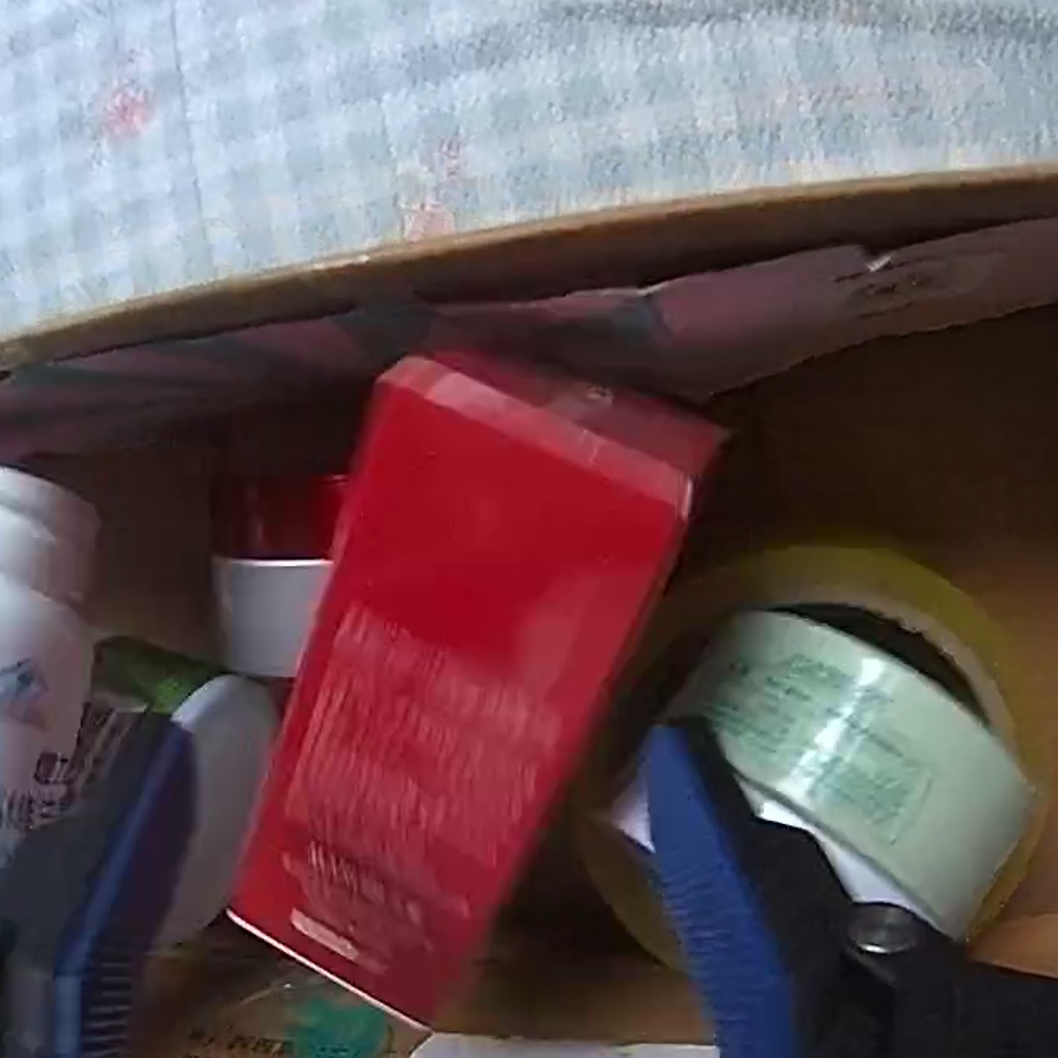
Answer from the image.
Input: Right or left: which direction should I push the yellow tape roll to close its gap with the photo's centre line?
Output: left
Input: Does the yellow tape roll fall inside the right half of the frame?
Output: yes
